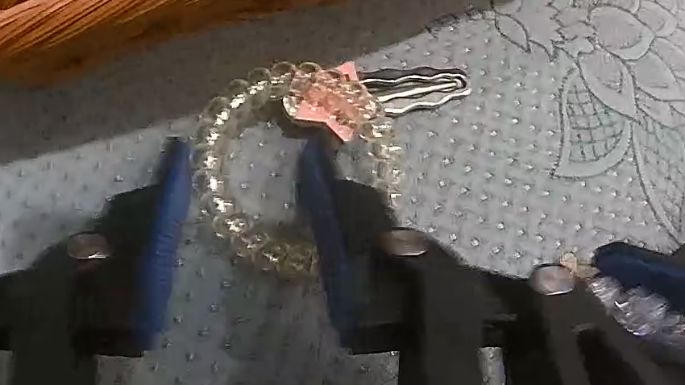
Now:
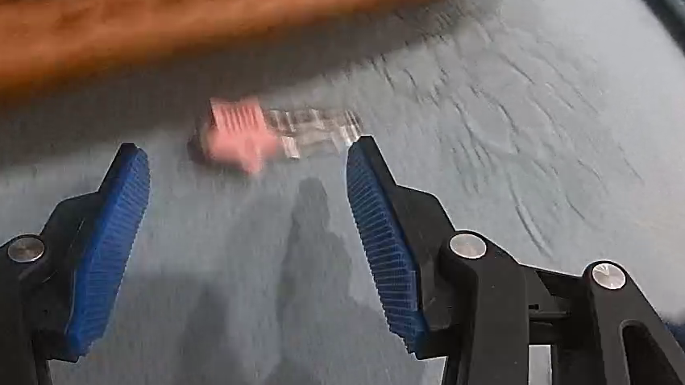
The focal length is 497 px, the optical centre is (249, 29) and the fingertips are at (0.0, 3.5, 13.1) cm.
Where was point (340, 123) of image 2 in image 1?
[444, 81]
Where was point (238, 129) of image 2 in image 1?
[330, 91]
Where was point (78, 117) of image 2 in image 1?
[155, 83]
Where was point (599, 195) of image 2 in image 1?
out of view
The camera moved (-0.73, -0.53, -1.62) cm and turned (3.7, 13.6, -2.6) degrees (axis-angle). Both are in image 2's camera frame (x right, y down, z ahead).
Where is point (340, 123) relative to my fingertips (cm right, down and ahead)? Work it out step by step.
Same point in image 1: (444, 81)
Lens distortion: too large to triangulate
Depth by eye ≈ 16.2 cm
Right of the camera = (x - centre x) · depth / focal length = (340 - 249) · 16.2 / 497 = 3.0 cm
Down from the camera = (y - centre y) · depth / focal length = (123 - 29) · 16.2 / 497 = 3.1 cm
From the fingertips = (right, down, depth) - fingertips = (3.0, 3.1, 16.2) - (0.0, 3.5, 13.1) = (3.0, -0.4, 3.1) cm
Is that point where the fingertips would close? no
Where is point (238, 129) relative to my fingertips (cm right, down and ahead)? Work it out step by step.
Same point in image 1: (330, 91)
Lens distortion: small
Without the rotation = (330, 91) rotated by (-3.7, -13.6, 2.6) degrees = (208, 124)
Shift in x = 208 - 238 = -30 px
Pixels from centre = 208 - 249 = -41 px
Depth = (focal length · move right - pixels from centre · move ahead) / shift = (497 · (-0.73) - (-41) · (-1.62)) / (-30) = (-362.81 - 66.42) / (-30) = -429.23 / (-30) = 14.3 cm
Right of the camera = (x - centre x) · depth / focal length = (238 - 249) · 14.3 / 497 = -0.3 cm
Down from the camera = (y - centre y) · depth / focal length = (129 - 29) · 14.3 / 497 = 2.9 cm
From the fingertips = (right, down, depth) - fingertips = (-0.3, 2.9, 14.3) - (0.0, 3.5, 13.1) = (-0.3, -0.6, 1.2) cm
Is that point where the fingertips would close? maybe
